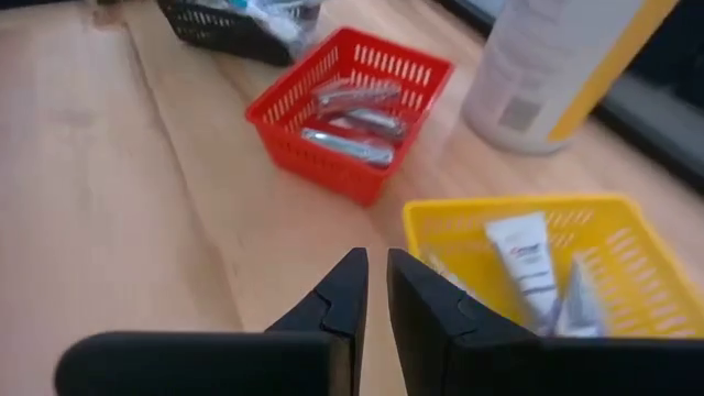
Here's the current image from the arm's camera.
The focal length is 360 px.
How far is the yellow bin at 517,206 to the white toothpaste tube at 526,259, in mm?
~32 mm
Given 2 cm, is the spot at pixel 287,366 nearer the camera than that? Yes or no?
no
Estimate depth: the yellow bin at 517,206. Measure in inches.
~8.6 in
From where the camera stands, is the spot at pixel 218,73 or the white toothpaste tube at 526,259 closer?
the white toothpaste tube at 526,259
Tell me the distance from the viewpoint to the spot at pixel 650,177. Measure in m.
~0.324 m
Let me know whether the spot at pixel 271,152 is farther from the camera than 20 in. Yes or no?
no
